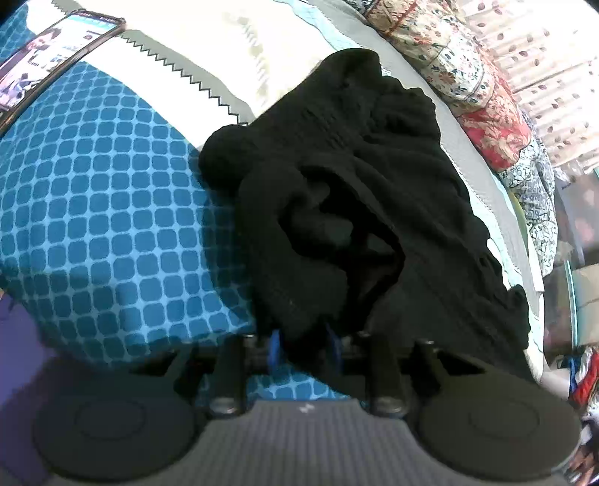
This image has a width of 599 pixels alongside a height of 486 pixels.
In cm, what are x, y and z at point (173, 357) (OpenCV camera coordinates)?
(-4.4, 3.3, 8.1)

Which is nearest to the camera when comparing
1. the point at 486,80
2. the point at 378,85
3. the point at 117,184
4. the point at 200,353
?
the point at 200,353

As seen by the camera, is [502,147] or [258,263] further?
[502,147]

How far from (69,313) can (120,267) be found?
0.104 ft

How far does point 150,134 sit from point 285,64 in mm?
152

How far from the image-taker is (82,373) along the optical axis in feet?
0.258

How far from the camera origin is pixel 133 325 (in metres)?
0.098

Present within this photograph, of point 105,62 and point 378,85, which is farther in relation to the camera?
point 378,85

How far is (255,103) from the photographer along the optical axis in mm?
176

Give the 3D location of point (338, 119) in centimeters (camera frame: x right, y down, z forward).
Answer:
(2.4, -10.7, 19.6)

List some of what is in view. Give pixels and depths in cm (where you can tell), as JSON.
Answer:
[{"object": "phone", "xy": [49, 71]}, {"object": "bed", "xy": [112, 194], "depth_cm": 10.5}, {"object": "black pants", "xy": [359, 209]}]

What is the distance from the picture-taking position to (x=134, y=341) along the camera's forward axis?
97mm

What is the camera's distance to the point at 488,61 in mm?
547

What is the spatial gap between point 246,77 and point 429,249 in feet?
0.655

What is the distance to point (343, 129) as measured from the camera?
0.197 metres

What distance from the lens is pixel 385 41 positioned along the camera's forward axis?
441 millimetres

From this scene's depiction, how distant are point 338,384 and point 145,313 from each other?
108mm

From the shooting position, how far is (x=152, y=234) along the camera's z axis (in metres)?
0.114
